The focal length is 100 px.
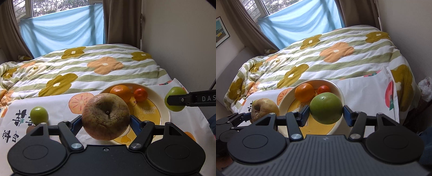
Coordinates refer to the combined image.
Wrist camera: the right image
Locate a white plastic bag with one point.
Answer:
(426, 89)

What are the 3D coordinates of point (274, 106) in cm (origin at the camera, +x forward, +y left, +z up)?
(19.6, 11.0, -5.0)

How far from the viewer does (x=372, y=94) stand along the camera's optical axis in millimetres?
245

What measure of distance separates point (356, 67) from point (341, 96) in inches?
16.20

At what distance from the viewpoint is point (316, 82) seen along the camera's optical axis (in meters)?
0.30

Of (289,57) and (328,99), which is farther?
(289,57)

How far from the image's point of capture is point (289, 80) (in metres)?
0.74

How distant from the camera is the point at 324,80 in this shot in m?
0.29

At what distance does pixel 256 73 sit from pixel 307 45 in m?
0.76

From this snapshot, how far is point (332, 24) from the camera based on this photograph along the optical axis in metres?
1.34

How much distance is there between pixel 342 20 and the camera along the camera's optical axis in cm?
121.5

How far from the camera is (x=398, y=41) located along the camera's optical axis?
2.406 ft

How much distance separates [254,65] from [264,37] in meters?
0.54

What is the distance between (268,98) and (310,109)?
34.9 cm

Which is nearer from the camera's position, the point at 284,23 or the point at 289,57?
the point at 289,57

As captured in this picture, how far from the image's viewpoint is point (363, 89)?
0.878 feet

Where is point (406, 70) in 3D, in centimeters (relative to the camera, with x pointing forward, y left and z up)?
(40.9, -44.0, 6.8)

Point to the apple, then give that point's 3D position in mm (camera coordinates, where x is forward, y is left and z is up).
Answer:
(263, 108), at (176, 129, -52)

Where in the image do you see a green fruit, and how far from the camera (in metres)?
(326, 108), 0.124 metres
